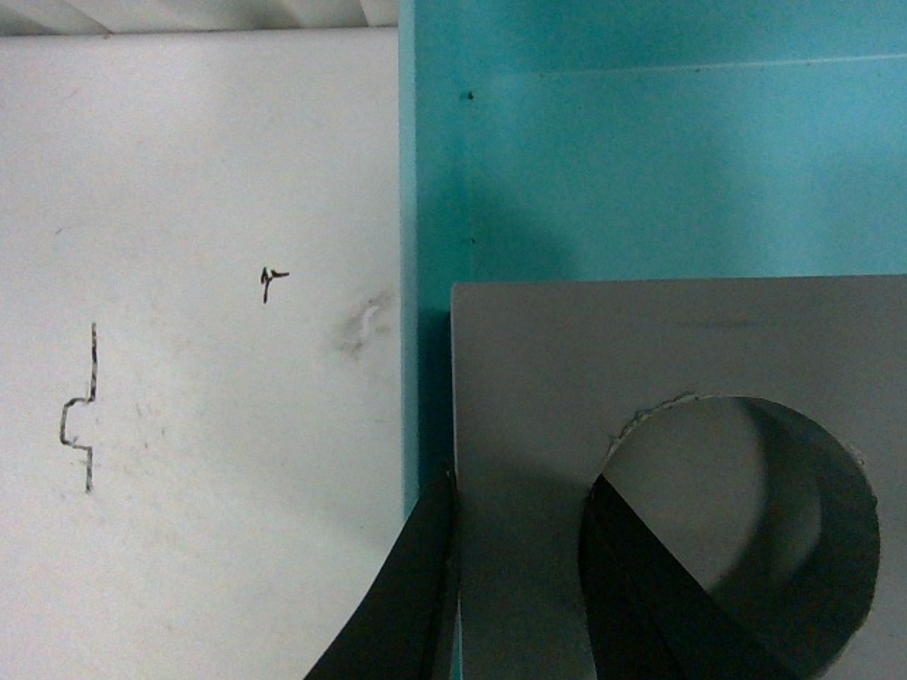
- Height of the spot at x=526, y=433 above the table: 14 centimeters
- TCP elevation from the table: 13 centimeters
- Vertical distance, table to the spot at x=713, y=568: 12 centimeters
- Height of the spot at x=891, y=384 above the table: 13 centimeters
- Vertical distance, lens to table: 23 centimeters
